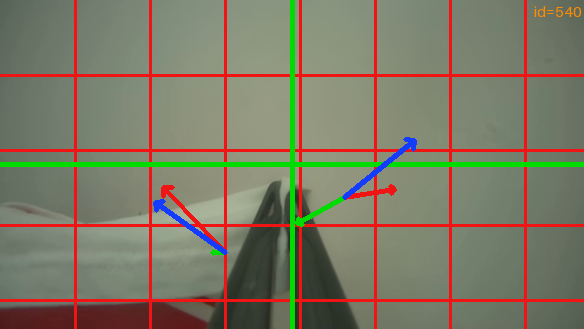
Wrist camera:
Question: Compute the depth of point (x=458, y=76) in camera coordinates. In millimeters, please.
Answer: 289mm, roughly.

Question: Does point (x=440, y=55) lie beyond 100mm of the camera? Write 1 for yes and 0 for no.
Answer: 1

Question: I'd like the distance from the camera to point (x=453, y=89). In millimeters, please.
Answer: Roughly 290mm from the viewpoint.

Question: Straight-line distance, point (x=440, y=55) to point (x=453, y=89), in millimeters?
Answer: It's about 49mm.

